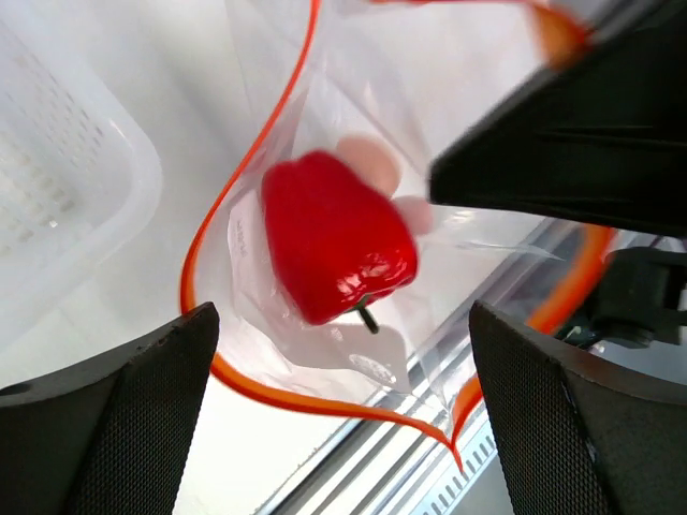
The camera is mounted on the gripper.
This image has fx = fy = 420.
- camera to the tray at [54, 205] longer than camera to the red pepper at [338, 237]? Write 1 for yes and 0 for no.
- 1
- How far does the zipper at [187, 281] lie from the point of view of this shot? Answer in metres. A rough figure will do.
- 0.32 m
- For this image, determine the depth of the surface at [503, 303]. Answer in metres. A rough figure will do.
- 0.45 m
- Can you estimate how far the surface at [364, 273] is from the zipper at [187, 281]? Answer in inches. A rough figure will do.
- 7 in
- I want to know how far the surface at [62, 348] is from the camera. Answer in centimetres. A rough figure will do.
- 28 cm
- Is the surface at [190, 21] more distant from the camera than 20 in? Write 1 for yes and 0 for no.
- 0
